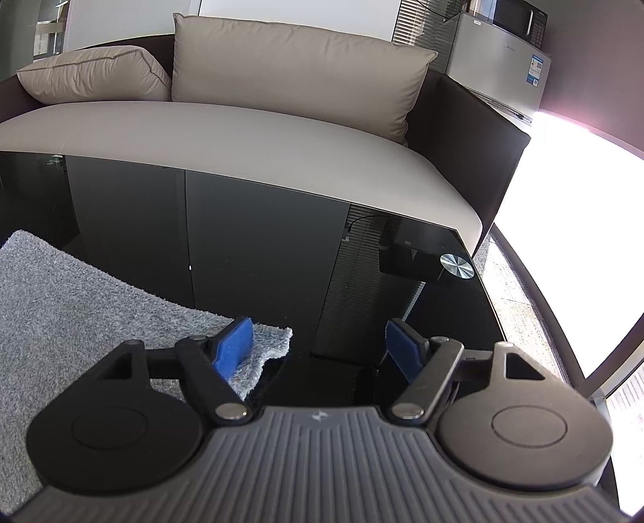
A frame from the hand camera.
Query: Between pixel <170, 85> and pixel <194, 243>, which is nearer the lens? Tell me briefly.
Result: The nearer one is pixel <194, 243>.
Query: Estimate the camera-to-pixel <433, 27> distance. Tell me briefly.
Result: Estimated at 1245mm.
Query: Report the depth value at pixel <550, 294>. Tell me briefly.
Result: Depth: 964mm.
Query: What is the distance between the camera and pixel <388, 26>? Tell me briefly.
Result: I'd say 981mm.
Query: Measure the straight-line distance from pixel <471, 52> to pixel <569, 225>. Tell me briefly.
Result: My estimate is 789mm.
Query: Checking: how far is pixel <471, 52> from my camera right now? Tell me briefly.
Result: Somewhere near 895mm.
